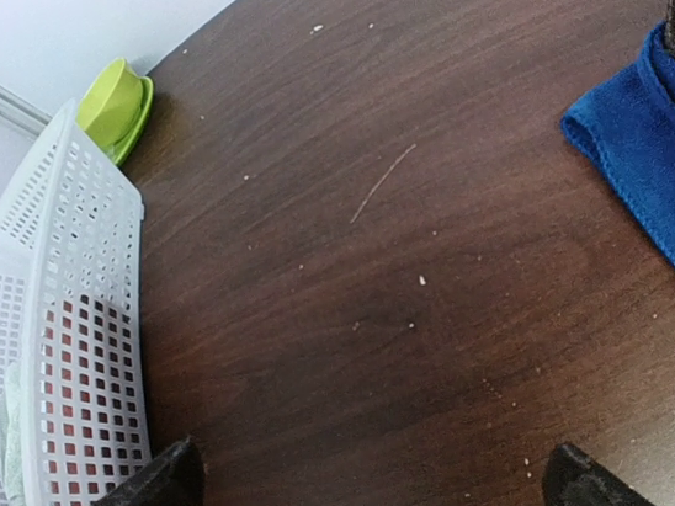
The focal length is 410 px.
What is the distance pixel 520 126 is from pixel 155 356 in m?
0.276

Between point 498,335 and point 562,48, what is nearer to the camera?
point 498,335

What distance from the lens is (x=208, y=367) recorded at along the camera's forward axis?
0.795ft

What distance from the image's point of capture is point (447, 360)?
0.564ft

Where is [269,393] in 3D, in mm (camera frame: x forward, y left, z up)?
(214, 38, -75)

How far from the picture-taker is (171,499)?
7.9cm

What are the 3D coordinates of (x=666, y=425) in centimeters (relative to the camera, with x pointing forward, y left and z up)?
(11.5, -12.6, -6.7)

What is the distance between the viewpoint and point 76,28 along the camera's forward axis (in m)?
0.399

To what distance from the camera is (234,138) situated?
0.308 m

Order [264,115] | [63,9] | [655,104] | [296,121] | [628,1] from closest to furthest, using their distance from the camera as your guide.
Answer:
1. [655,104]
2. [628,1]
3. [296,121]
4. [264,115]
5. [63,9]

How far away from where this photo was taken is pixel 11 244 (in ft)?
1.222

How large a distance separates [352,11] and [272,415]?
29.6 cm

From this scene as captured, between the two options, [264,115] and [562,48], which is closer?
[562,48]

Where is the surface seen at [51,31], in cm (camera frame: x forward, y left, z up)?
(38.8, 36.5, 27.6)

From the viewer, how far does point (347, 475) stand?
176mm

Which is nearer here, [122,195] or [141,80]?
[122,195]

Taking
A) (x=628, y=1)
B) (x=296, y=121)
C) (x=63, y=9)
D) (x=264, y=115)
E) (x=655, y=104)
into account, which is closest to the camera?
(x=655, y=104)

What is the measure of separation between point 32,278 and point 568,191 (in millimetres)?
280

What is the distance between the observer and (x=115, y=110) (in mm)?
377

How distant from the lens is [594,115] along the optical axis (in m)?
0.164

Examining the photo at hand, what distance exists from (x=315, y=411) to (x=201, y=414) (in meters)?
0.085

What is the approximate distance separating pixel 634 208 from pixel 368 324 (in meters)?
0.134

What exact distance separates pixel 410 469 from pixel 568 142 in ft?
0.557
